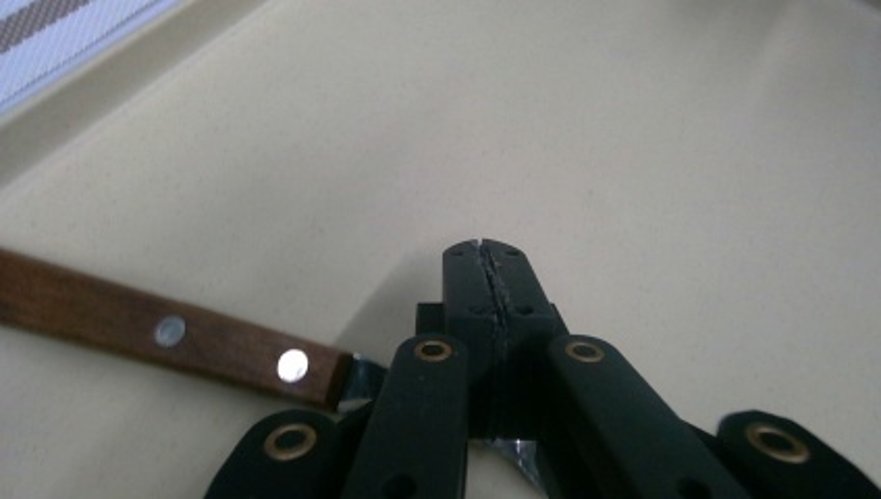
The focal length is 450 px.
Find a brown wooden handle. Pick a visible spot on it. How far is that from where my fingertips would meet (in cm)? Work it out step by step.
Where the fingertips would meet: at (478, 279), depth ≈ 11.4 cm
Brown wooden handle: at (59, 302), depth ≈ 10.0 cm
Ahead = object depth − fingertip depth = 10.0 − 11.4 = -1.4 cm
Right of the fingertips ≈ -9.5 cm
Down from the fingertips ≈ 0.4 cm
Distance = √(ahead² + right² + down²) = √((-1.4)² + (-9.5)² + 0.4²) = 9.6 cm
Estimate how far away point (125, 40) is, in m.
0.127
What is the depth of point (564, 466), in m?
0.068
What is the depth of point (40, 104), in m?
0.115
